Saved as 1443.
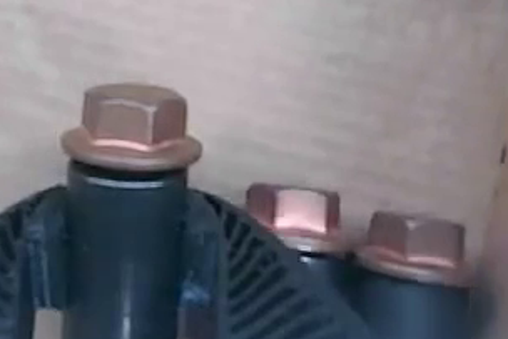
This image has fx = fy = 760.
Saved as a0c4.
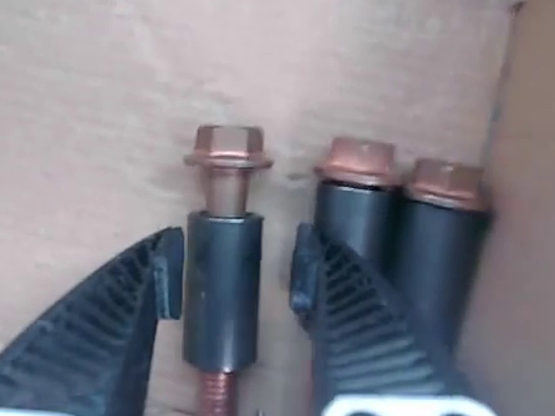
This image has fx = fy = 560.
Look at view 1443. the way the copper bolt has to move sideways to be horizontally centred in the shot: right.
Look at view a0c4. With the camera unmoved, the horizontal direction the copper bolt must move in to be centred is left.
